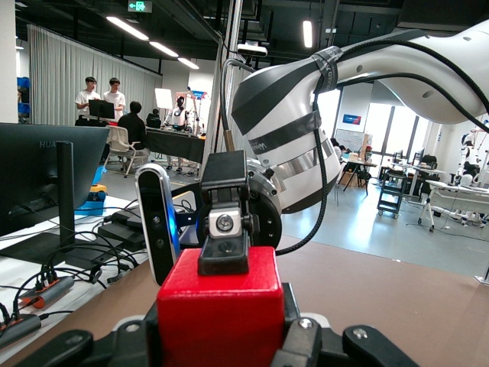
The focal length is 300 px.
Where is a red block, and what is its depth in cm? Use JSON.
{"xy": [219, 320], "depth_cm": 11.2}
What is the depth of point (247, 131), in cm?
38.6
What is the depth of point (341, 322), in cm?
76.7
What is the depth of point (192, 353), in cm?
11.4
